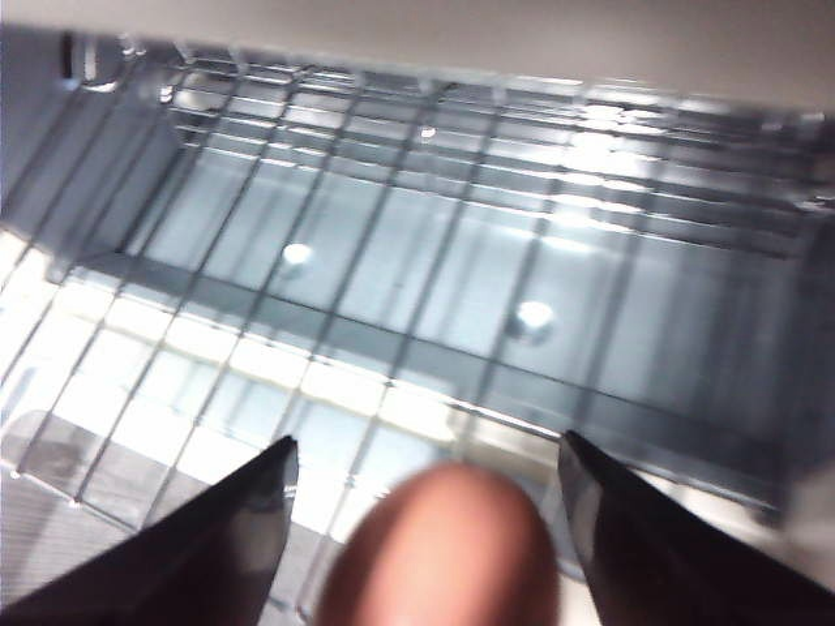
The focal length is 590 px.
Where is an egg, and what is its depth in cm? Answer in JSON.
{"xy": [444, 549], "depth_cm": 10.6}
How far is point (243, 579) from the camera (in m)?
0.094
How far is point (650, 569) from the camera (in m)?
0.082
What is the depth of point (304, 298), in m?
0.236
